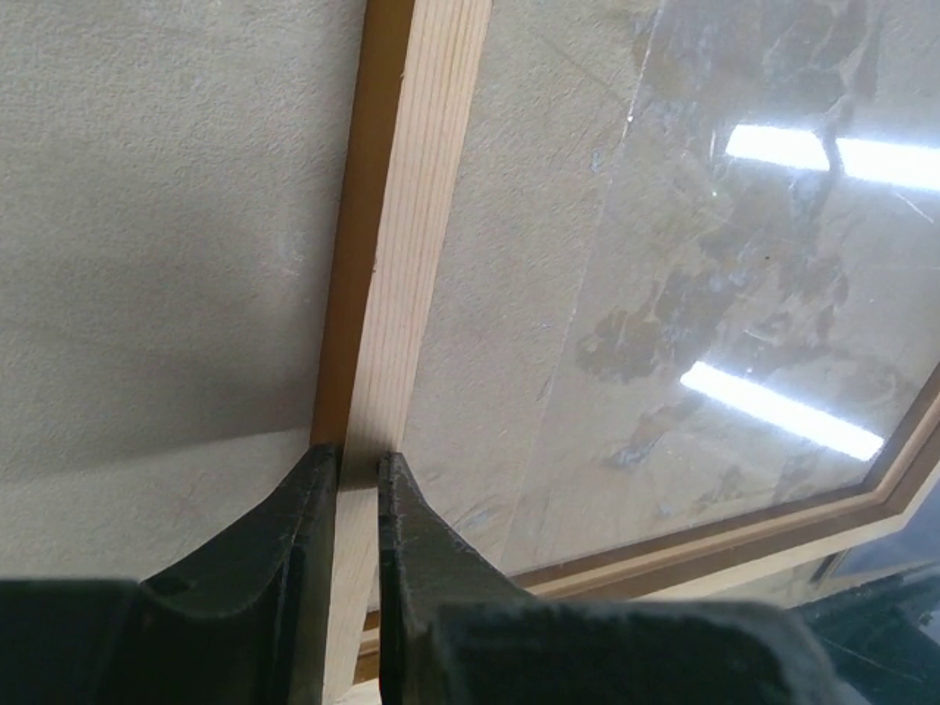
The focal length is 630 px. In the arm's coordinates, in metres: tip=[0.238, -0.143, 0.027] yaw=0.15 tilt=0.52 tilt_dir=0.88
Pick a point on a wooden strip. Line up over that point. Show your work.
Wooden strip: pixel (422, 40)
Spot straight below the gripper: (333, 422)
Gap right in the picture ≈ 0.015 m
Gap up in the picture ≈ 0.089 m
Picture right, in the arm's axes = (cos(yaw), sin(yaw)) = (cos(0.15), sin(0.15)) = (0.989, 0.149)
Picture up, in the arm's axes = (-sin(yaw), cos(yaw)) = (-0.149, 0.989)
Move = gap right * picture right + gap up * picture up = 0.015 * (0.989, 0.149) + 0.089 * (-0.149, 0.989) = (0.002, 0.090) m
Goal = tip + move = (0.238, -0.143) + (0.002, 0.090) = (0.240, -0.053) m
Length of the move = sqrt(0.002^2 + 0.090^2) = 0.090 m
Already lined up (within 0.02 m)? 0.090 >= 0.02, so no
